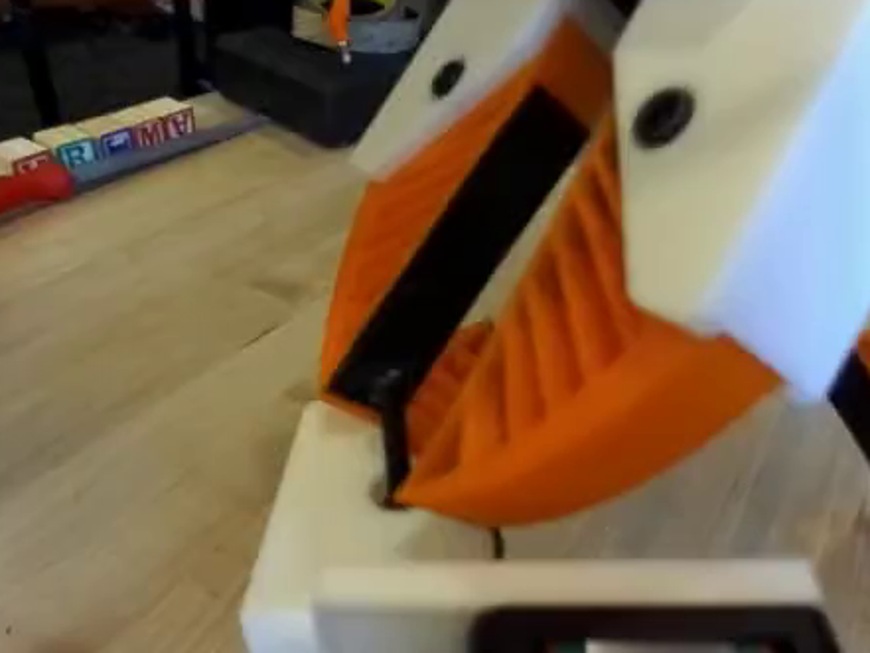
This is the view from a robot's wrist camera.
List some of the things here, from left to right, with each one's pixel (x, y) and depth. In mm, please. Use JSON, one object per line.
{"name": "wooden letter block", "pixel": [73, 146], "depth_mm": 545}
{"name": "wooden letter block", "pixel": [113, 133], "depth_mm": 567}
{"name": "black box", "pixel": [306, 87], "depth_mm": 628}

